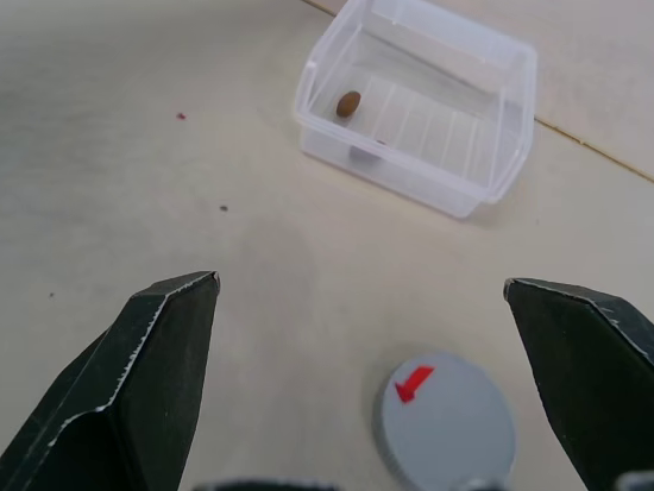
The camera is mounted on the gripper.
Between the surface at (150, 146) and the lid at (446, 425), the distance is one hundred sixty millimetres.
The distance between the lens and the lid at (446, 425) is one hundred fifty-six millimetres.
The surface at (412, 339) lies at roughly one hundred seventy-seven millimetres from the camera.
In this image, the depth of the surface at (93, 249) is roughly one hundred sixty-five millimetres.
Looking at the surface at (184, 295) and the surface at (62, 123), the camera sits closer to the surface at (184, 295).
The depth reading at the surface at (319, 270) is one hundred eighty-five millimetres.
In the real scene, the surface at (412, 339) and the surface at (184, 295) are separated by one hundred fourteen millimetres, point to point.
